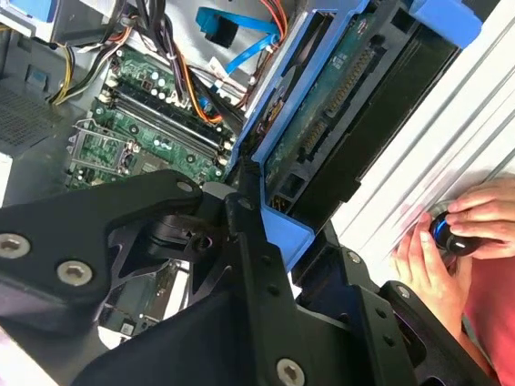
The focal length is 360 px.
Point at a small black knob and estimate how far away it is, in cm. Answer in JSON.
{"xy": [460, 246], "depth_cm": 46.6}
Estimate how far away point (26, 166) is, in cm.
33.7
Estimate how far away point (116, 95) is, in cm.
40.3
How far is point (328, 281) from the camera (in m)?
0.119
